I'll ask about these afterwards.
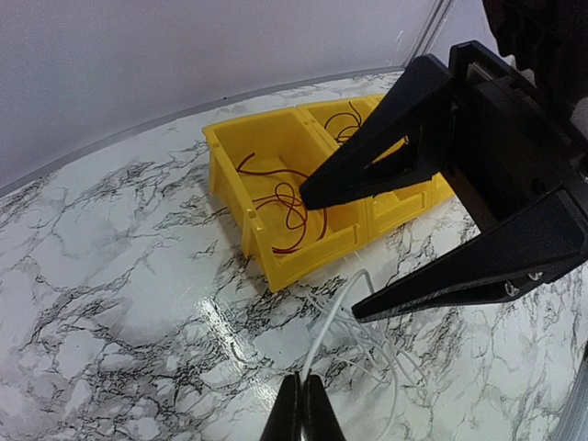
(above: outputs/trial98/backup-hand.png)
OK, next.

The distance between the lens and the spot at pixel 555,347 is thirty-five centimetres.
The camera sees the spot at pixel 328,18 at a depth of forty-six centimetres.
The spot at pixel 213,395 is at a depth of twenty-four centimetres.
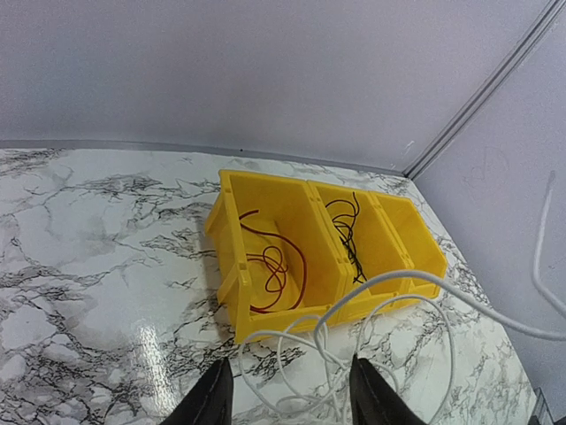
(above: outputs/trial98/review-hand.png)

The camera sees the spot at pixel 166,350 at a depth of twenty-five centimetres.
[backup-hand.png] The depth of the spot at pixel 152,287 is twenty-eight centimetres.
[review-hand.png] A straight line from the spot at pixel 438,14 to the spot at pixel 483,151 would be forty centimetres long.
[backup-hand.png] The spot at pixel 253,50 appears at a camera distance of forty-four centimetres.
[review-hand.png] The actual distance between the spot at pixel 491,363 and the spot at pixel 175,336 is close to fifty-eight centimetres.
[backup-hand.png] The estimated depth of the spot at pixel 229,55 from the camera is forty-two centimetres.
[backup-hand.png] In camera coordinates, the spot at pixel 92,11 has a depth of twenty-three centimetres.
